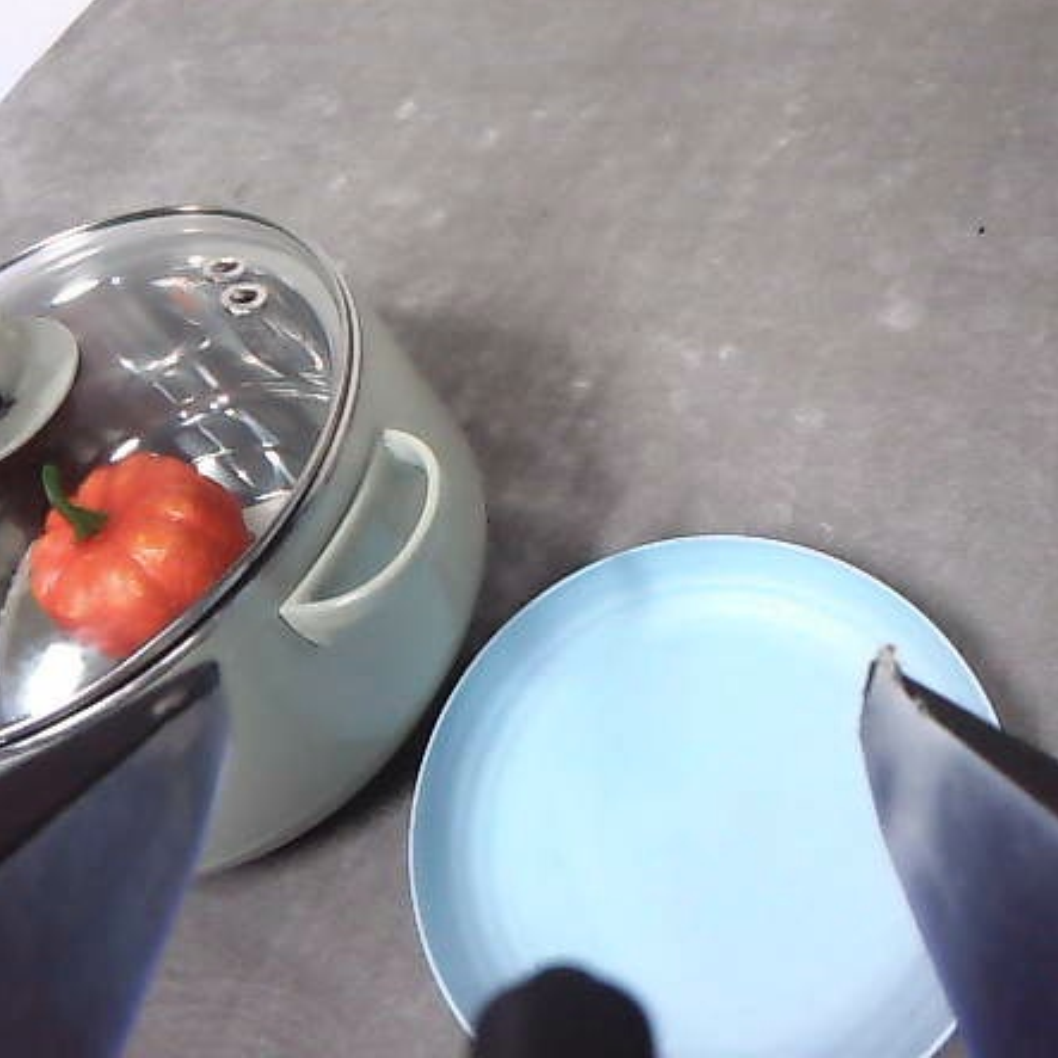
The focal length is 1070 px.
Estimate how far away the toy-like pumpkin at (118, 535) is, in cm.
37.4
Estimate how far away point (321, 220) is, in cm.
65.3
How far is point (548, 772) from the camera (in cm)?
40.1
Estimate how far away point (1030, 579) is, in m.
0.385
